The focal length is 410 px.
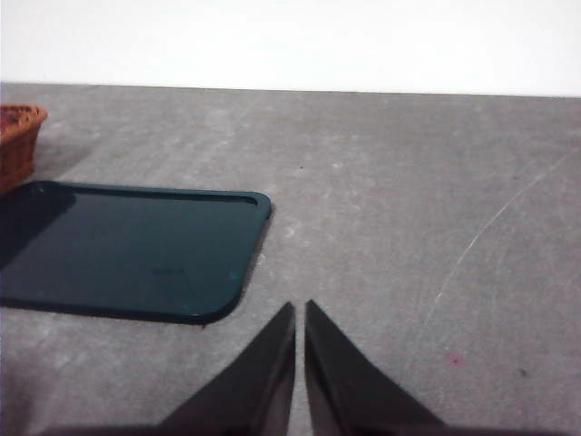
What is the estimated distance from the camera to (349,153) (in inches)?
19.29

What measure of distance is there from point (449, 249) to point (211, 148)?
311 millimetres

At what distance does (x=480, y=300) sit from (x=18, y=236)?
0.377 meters

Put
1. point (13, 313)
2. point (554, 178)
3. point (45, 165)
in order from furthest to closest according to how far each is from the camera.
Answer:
point (45, 165)
point (554, 178)
point (13, 313)

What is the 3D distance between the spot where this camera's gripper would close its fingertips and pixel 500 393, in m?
0.165

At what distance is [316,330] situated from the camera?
101 mm

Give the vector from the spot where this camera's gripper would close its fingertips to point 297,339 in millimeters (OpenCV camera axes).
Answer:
(-1, 48, 135)

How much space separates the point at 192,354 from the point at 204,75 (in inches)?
22.41

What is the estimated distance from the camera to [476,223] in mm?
362

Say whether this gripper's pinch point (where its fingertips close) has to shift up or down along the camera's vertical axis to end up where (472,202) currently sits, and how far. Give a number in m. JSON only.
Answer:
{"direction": "up", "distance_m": 0.044}

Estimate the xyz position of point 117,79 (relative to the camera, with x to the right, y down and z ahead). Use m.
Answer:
(-0.323, -0.246, 0.737)

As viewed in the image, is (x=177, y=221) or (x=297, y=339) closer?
(x=297, y=339)

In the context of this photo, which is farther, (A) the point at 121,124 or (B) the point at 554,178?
(A) the point at 121,124

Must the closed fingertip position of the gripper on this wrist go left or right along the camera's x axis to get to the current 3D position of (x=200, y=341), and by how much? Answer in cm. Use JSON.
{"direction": "left", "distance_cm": 6.3}

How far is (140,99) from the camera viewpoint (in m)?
0.676

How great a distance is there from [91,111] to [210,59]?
0.207 m

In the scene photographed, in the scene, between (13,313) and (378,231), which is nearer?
(13,313)

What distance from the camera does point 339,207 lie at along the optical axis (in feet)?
1.275

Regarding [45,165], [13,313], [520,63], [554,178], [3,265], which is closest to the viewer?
[13,313]

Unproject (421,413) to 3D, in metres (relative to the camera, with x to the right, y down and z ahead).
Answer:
(0.021, 0.033, 0.069)

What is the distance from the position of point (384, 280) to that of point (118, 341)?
18.6cm

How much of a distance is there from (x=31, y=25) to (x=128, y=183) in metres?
0.492

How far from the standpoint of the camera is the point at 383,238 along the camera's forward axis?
34.7 centimetres

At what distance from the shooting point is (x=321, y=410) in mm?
92

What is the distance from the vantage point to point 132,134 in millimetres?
551

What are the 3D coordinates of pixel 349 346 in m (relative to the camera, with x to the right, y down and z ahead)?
(0.012, 0.029, 0.093)

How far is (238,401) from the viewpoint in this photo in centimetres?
7.3
